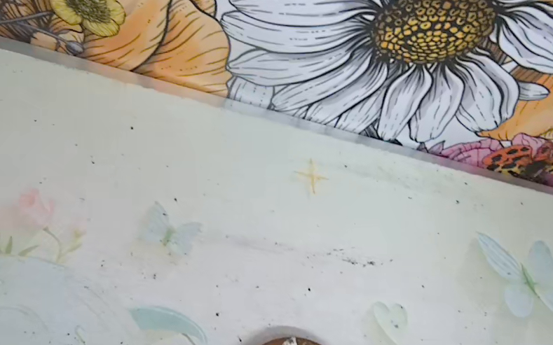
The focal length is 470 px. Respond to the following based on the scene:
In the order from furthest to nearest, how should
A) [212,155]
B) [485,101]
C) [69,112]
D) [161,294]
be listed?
[485,101]
[212,155]
[69,112]
[161,294]

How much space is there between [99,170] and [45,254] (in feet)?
0.237

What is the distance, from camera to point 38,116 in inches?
14.18

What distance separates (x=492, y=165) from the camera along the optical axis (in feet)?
1.893

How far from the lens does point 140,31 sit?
40.3 cm

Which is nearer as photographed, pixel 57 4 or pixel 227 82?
pixel 57 4

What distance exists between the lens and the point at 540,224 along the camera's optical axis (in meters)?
0.545

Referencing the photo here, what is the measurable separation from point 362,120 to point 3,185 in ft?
1.110

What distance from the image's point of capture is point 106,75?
1.342ft

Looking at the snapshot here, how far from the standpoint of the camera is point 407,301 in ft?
1.363

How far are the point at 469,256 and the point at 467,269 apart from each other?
1.4cm

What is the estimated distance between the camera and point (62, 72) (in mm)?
386

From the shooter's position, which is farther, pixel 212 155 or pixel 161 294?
pixel 212 155

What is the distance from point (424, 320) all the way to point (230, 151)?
219mm

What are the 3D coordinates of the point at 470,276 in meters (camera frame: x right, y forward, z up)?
(0.189, 0.461, -0.095)

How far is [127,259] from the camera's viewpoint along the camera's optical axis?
334 millimetres

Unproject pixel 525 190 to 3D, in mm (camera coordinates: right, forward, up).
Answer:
(295, 562, -20)

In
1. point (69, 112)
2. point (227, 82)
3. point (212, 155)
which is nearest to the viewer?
point (69, 112)

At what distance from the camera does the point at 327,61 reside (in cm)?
43.4

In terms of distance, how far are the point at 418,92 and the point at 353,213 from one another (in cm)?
13.5

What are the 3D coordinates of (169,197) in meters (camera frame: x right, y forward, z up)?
(-0.085, 0.371, -0.019)

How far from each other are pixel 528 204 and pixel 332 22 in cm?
33.0
